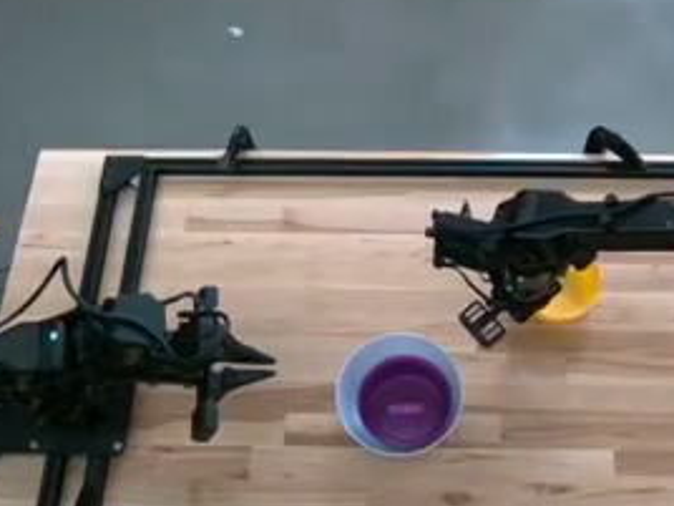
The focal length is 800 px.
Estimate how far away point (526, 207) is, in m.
0.825
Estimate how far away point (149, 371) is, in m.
0.903
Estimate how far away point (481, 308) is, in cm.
98.0
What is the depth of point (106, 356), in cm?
85.7
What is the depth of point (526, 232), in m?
0.809
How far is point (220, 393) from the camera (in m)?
0.938
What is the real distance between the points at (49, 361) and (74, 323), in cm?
6.0
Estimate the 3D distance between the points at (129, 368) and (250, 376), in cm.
13.9
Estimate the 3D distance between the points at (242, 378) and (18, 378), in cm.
23.9
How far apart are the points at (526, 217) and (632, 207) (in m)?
0.107
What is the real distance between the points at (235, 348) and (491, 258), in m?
0.336
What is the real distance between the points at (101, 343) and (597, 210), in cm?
53.3
